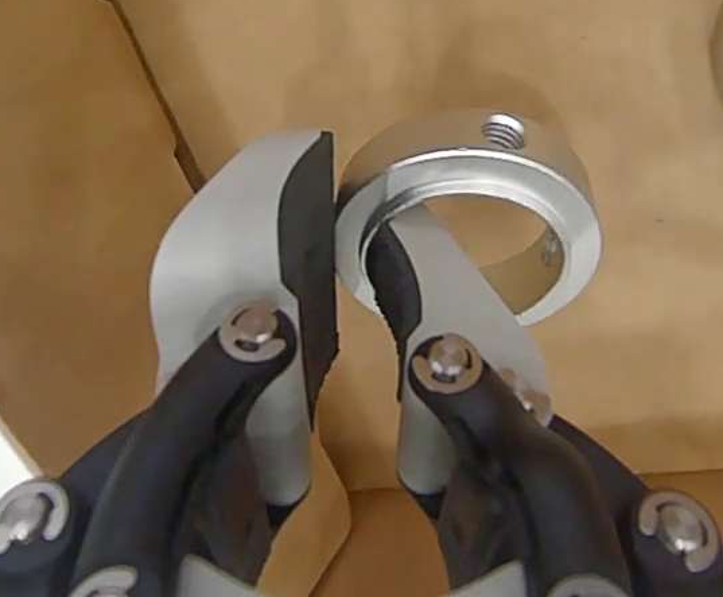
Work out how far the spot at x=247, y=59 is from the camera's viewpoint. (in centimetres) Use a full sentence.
The distance from the camera to the spot at x=247, y=59 is 14 centimetres.
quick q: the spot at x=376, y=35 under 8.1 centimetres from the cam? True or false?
False.
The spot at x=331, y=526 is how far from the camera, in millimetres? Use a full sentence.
Relative to the camera, the spot at x=331, y=526 sits at a depth of 205 millimetres.
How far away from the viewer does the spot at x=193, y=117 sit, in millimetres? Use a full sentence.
The spot at x=193, y=117 lies at roughly 153 millimetres from the camera.
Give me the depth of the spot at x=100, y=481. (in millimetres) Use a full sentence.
The spot at x=100, y=481 lies at roughly 77 millimetres from the camera.
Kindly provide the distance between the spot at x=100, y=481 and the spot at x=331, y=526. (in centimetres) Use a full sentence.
The spot at x=100, y=481 and the spot at x=331, y=526 are 14 centimetres apart.
